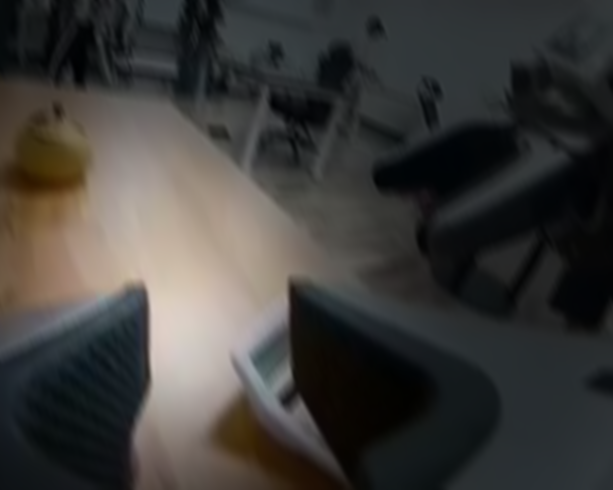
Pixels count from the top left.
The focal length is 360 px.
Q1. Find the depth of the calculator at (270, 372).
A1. roughly 24.1 centimeters

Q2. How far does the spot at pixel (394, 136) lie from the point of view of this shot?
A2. roughly 525.2 centimeters

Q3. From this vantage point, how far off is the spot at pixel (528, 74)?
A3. roughly 21.5 centimeters

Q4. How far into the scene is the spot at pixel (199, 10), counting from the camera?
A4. roughly 341.9 centimeters

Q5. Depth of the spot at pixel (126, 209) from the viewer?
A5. roughly 38.0 centimeters

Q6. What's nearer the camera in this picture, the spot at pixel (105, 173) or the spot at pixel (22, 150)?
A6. the spot at pixel (22, 150)

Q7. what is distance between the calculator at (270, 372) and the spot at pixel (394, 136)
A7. roughly 544.4 centimeters

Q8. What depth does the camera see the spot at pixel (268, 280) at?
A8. roughly 38.0 centimeters

